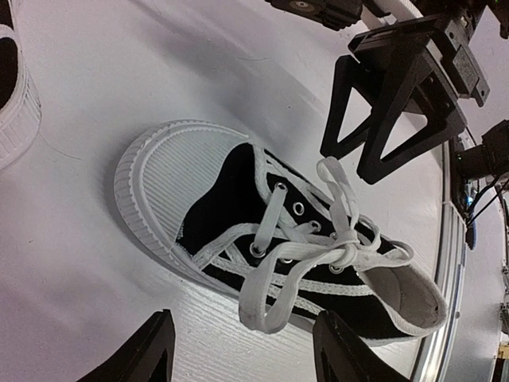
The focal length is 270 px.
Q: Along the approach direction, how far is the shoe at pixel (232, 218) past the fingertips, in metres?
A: 0.056 metres
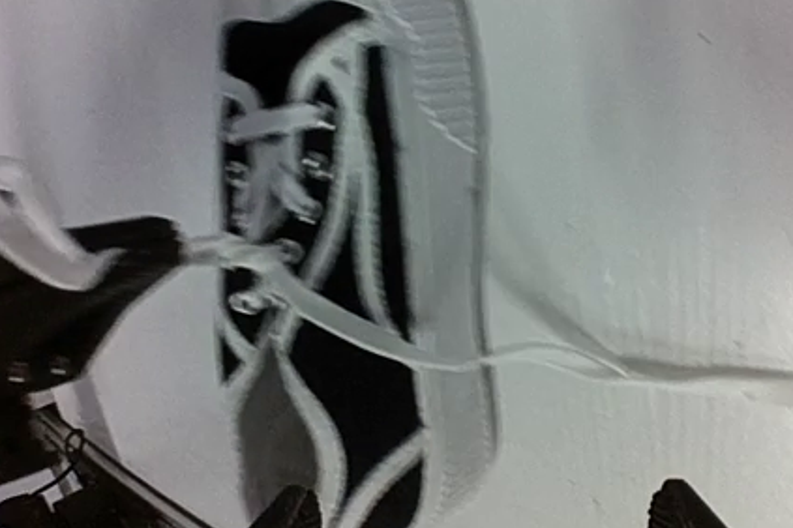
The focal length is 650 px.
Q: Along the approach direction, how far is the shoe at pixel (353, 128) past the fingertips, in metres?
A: 0.114 metres
